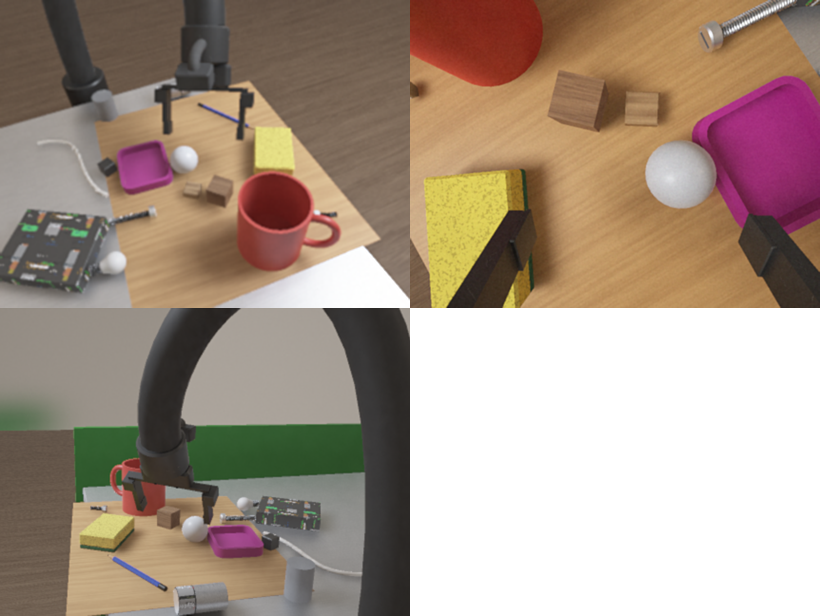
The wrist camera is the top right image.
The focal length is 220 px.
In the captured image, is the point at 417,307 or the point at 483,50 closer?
the point at 483,50

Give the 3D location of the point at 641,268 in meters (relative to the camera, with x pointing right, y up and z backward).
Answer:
(0.020, -0.084, -0.164)

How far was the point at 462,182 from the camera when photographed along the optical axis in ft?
0.478

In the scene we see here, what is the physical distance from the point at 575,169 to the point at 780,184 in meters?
0.146

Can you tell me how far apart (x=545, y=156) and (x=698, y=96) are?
12.2cm

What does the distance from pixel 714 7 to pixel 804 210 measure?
156 mm

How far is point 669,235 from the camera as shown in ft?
0.535

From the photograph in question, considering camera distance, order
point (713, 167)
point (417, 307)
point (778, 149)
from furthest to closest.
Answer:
point (417, 307) > point (778, 149) > point (713, 167)

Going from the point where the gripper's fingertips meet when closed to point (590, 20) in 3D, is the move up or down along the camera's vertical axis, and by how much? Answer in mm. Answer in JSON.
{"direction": "up", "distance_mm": 137}

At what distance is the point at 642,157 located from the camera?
0.166 m

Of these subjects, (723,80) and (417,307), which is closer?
(723,80)

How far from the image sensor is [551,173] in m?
0.169

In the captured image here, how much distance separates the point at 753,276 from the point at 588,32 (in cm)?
21.5

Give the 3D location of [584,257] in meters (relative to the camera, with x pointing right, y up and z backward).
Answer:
(-0.023, -0.077, -0.166)

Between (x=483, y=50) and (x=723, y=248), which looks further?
(x=723, y=248)

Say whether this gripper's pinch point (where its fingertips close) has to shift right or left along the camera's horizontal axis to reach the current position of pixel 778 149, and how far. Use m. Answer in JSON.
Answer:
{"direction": "right", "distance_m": 0.103}

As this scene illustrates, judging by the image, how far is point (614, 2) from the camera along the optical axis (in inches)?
6.68

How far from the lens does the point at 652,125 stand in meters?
0.158

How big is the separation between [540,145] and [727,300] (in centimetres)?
17.6

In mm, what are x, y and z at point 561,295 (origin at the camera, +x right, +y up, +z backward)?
(-40, -105, -166)

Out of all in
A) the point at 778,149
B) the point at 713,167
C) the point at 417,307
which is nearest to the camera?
the point at 713,167

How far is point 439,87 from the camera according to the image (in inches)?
6.91

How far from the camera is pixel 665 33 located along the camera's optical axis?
167 mm

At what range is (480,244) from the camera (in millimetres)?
144

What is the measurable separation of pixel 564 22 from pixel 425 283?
1.123 m

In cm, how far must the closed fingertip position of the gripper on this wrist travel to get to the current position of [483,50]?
13.1

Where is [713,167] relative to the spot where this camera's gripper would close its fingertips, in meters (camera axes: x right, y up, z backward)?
(0.045, 0.028, -0.017)
